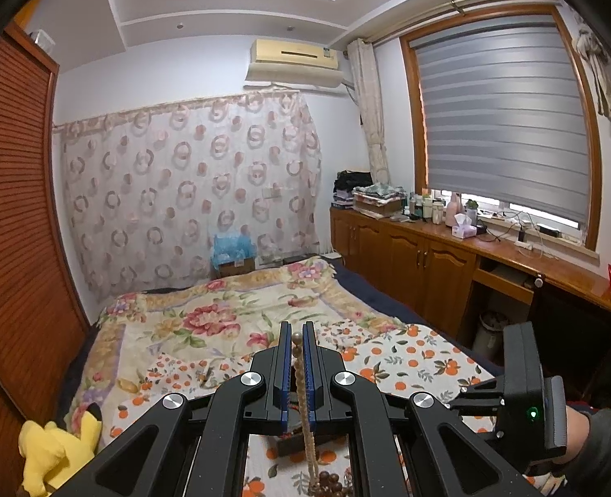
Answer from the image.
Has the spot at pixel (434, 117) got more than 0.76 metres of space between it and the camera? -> yes
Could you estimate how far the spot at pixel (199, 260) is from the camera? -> approx. 2.03 metres
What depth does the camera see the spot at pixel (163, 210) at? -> approx. 1.79 metres
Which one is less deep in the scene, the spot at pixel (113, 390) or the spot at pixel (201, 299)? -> the spot at pixel (113, 390)
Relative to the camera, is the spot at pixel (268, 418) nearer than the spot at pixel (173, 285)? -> yes
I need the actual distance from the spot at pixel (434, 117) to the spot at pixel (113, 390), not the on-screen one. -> approx. 2.53 metres
